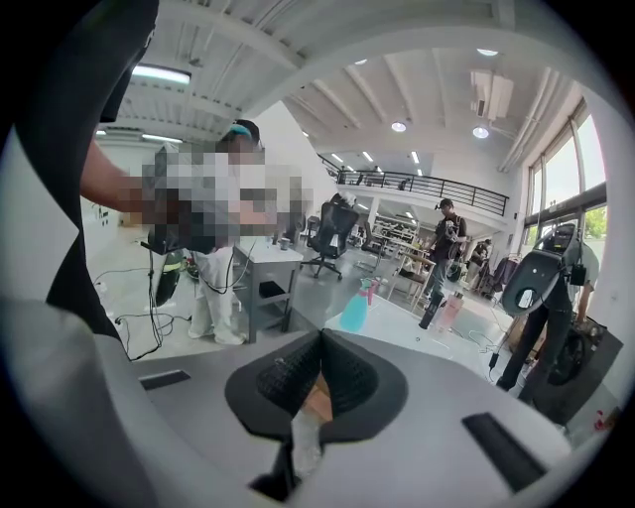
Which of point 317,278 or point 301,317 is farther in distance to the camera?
point 317,278

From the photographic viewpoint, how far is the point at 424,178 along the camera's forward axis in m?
5.213

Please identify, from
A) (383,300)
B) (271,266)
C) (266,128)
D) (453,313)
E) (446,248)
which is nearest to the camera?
(453,313)

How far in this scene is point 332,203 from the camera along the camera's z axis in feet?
5.928

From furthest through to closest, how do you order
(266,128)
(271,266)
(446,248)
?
(266,128), (446,248), (271,266)

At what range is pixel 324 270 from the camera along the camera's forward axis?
8.443 ft

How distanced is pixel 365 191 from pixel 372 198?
0.469 meters

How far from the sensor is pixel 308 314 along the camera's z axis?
1359 mm

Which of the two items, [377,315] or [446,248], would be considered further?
[446,248]

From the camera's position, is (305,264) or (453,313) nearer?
(453,313)

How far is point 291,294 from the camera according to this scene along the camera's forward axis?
51.25 inches

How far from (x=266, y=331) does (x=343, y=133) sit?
887.5 centimetres

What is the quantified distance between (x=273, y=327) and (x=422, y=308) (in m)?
2.050

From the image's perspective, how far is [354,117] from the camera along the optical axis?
5.348m

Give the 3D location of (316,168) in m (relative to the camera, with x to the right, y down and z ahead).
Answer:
(-0.123, -2.790, 4.464)

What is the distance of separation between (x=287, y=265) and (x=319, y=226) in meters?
0.993

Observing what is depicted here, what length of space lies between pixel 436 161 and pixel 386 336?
7524mm

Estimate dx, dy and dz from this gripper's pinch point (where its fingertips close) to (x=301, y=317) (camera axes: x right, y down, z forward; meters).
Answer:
(-0.165, 0.535, 1.210)

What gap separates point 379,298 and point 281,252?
2.748 feet

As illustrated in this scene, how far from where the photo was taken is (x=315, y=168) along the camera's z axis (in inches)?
173.72

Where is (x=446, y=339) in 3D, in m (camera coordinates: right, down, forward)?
(0.579, 0.390, 0.505)

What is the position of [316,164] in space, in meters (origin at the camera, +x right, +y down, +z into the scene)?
(-0.123, -2.918, 4.426)

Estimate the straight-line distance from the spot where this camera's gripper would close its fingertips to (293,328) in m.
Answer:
1.491

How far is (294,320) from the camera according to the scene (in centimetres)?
138.4

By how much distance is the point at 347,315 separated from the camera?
1.633ft

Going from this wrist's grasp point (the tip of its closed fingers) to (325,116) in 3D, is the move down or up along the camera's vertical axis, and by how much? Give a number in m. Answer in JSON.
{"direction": "up", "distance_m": 6.674}

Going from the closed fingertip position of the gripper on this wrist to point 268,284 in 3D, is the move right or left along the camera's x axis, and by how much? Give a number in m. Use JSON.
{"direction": "left", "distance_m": 0.482}
